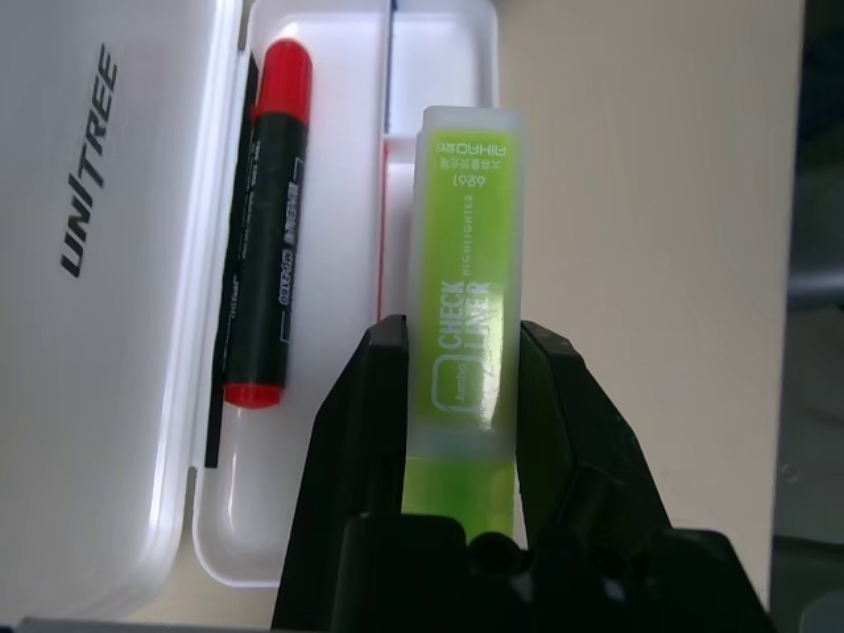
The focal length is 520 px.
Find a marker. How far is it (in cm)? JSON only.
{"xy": [261, 286], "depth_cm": 15.7}
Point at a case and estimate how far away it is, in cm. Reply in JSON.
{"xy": [121, 104], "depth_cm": 12.8}
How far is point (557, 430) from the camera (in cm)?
8.5
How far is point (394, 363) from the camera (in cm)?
9.4
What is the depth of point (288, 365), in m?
0.16
